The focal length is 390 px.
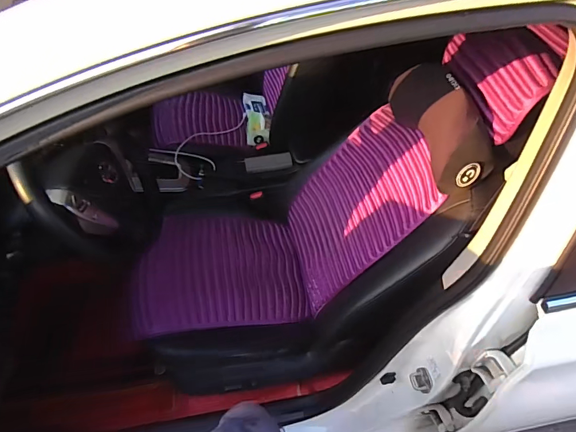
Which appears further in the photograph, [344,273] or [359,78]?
[359,78]

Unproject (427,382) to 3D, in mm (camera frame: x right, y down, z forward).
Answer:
(297, 352, 804)

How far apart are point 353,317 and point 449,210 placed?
335 mm

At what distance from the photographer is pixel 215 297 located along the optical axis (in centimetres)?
105.8

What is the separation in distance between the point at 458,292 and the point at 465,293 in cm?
1.2

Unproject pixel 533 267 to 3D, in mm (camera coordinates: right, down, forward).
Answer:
(363, 76, 554)

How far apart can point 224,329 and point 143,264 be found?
27.3 centimetres

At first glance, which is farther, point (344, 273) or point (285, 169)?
point (285, 169)

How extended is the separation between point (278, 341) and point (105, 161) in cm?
63.6

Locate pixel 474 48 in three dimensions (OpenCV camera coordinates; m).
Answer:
(0.360, -0.323, 0.727)

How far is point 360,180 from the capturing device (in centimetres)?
103.6

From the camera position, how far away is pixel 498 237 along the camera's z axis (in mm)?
553

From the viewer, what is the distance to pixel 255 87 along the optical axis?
1.728m

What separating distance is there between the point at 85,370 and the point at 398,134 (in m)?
1.015

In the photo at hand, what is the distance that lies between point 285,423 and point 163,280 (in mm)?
495

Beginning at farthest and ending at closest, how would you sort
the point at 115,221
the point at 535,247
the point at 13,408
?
the point at 13,408, the point at 115,221, the point at 535,247

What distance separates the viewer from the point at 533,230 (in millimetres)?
548

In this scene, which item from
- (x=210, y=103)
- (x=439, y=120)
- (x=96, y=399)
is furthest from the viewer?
(x=210, y=103)

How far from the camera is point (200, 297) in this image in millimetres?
1041

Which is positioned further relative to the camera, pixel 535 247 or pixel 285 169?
pixel 285 169

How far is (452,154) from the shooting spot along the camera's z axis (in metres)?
0.677

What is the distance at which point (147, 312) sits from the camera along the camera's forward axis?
0.975m

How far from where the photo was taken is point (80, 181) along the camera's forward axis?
0.769 meters
